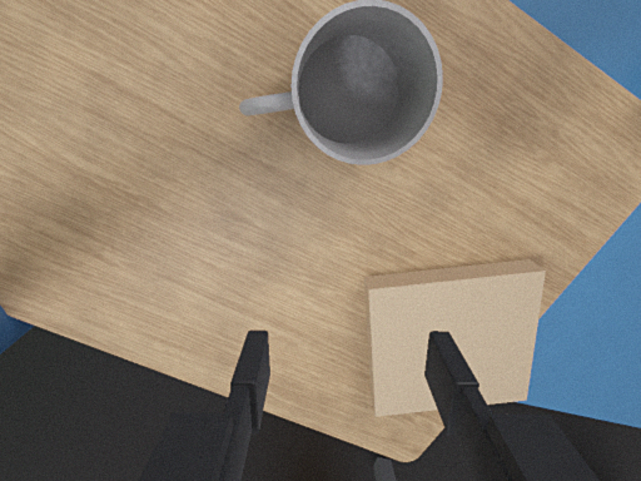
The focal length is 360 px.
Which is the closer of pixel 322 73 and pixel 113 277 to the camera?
pixel 322 73

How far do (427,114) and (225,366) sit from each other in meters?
0.31

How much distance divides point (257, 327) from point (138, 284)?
0.394ft

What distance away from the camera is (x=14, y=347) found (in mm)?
1189

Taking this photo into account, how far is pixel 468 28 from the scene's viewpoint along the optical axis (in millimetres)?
277

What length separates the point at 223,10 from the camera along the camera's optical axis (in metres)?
0.27

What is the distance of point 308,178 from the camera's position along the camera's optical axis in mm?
313

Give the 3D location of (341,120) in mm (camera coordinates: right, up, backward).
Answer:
(17, 97, -293)

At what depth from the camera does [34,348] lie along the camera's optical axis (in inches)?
47.02

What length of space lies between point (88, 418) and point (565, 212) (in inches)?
62.96

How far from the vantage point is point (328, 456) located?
1.44m

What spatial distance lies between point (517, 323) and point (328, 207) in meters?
0.21

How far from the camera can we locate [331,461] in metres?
1.45

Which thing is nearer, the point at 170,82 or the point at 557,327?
the point at 170,82

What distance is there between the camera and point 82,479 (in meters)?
1.42

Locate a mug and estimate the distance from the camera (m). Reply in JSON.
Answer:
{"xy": [362, 83], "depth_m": 0.283}

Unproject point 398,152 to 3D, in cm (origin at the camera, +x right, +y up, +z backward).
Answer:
(4.7, 5.3, -21.6)

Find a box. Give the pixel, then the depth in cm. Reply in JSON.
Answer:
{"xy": [472, 315], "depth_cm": 33.9}

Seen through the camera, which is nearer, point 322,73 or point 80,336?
point 322,73
